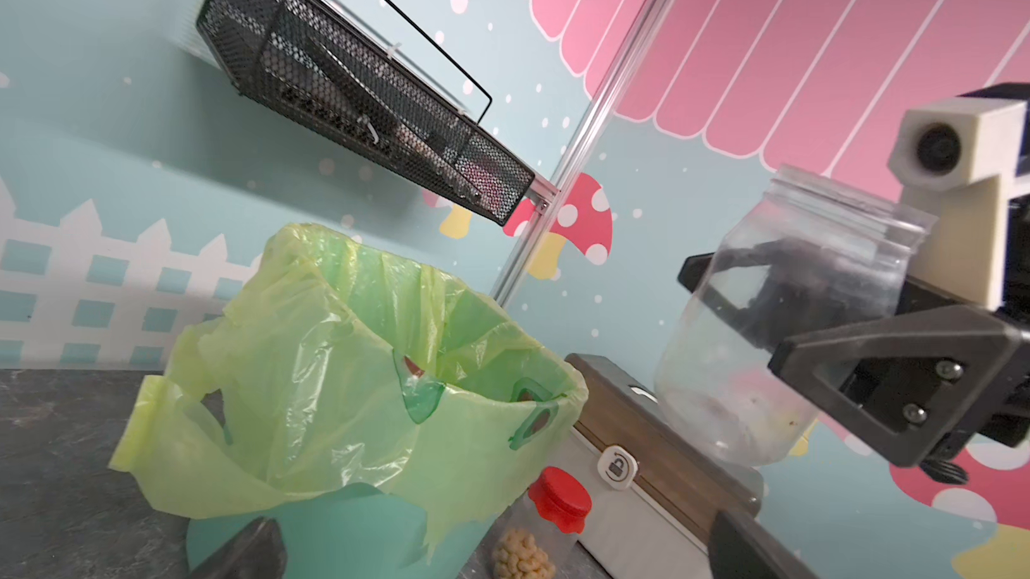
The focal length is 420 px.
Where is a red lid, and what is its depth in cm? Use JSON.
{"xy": [558, 497], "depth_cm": 45.7}
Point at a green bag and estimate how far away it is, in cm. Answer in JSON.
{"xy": [381, 382], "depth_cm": 20.3}
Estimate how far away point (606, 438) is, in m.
0.628
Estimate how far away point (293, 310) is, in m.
0.224
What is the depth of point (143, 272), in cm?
47.4
